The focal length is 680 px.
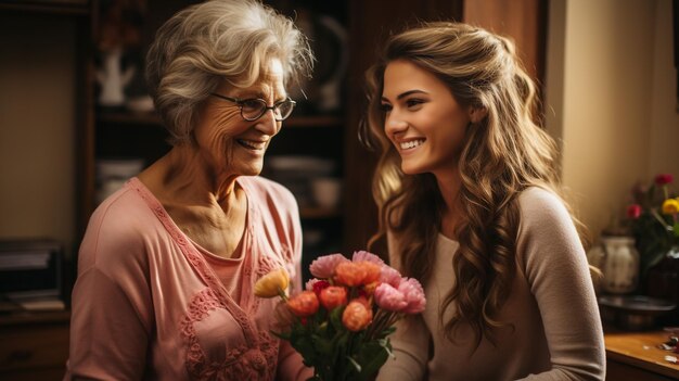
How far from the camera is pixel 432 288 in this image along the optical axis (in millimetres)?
1660

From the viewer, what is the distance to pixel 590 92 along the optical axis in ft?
7.35

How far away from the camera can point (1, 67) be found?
8.36 feet

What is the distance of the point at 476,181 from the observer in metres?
1.54

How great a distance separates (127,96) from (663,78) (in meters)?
1.90

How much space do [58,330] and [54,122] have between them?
842mm

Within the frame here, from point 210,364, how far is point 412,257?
564 millimetres

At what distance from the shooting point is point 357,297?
44.8 inches

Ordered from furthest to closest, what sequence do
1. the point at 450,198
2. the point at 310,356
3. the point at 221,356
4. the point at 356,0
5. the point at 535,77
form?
the point at 356,0
the point at 535,77
the point at 450,198
the point at 221,356
the point at 310,356

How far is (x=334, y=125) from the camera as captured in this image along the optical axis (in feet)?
9.71

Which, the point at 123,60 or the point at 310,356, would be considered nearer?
the point at 310,356

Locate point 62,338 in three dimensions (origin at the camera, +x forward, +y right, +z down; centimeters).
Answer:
(224, -91, 48)

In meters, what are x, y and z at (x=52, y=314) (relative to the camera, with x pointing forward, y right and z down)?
(2.24, -0.94, 0.40)

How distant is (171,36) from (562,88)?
52.2 inches

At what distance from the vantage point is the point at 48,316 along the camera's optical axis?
7.29 ft

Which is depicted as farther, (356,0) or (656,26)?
(356,0)

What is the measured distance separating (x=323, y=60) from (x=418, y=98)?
55.1 inches

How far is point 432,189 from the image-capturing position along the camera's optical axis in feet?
5.77

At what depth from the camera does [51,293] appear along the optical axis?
2.31m

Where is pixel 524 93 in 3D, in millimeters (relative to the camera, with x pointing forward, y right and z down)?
(1681, 454, -237)

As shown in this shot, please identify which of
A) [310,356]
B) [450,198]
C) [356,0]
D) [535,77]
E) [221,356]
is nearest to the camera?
[310,356]

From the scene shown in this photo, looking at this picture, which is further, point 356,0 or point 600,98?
point 356,0

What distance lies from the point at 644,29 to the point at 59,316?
2164 millimetres
